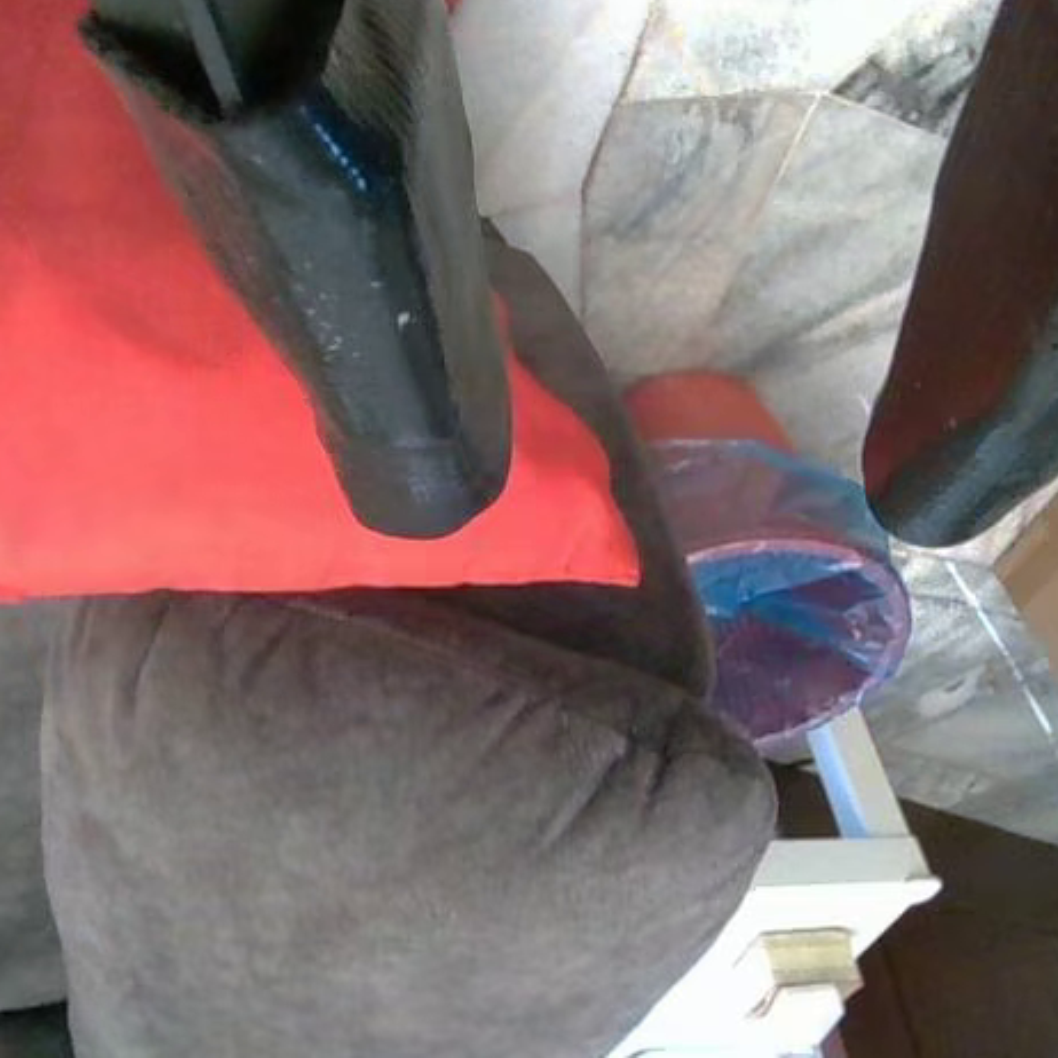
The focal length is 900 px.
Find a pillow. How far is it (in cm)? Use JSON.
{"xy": [367, 823], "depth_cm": 27.1}
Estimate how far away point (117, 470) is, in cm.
22.6
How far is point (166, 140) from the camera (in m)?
0.05
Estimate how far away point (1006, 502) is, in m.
0.09
